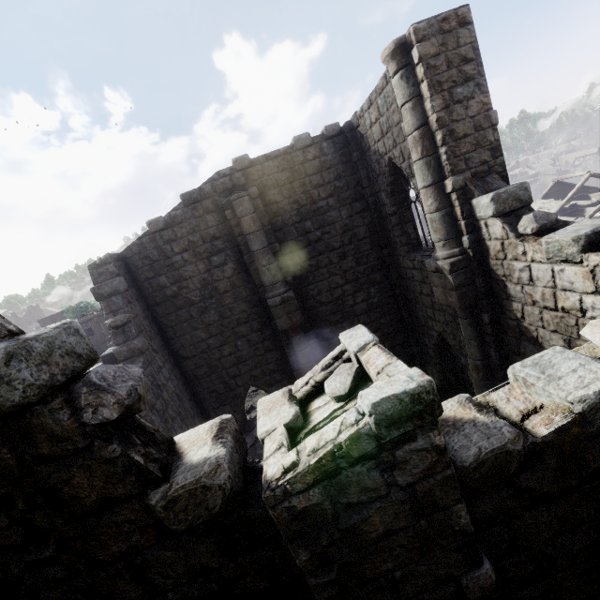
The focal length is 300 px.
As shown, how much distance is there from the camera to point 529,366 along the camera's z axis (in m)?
3.21

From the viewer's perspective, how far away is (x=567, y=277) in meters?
5.14

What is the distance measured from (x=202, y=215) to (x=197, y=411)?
7.44 m

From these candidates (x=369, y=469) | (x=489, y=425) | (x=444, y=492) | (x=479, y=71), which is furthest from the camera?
(x=479, y=71)

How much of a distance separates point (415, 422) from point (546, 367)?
211 cm

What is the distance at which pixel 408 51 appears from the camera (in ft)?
20.4

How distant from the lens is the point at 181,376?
37.8 feet

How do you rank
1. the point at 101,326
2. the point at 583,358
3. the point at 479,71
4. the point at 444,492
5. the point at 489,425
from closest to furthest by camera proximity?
1. the point at 444,492
2. the point at 489,425
3. the point at 583,358
4. the point at 479,71
5. the point at 101,326

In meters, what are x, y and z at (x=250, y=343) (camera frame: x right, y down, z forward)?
(-1.95, 1.73, 11.88)

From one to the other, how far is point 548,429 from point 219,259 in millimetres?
10196

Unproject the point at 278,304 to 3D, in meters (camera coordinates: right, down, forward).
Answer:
(-0.77, 0.15, 10.89)

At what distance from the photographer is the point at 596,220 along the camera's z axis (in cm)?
500

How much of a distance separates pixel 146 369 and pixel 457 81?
423 inches

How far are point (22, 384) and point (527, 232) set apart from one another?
7.38 m

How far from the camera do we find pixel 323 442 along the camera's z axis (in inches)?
80.4

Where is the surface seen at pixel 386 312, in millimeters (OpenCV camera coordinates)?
(3570, 521, 12352)

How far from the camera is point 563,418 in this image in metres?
2.75

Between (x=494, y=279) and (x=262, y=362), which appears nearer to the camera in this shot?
(x=494, y=279)

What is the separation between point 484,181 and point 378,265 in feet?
18.3

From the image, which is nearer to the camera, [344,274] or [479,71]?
[479,71]

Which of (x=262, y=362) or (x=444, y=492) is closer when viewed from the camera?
(x=444, y=492)

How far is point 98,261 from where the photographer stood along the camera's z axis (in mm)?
9664

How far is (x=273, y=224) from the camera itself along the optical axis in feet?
36.4
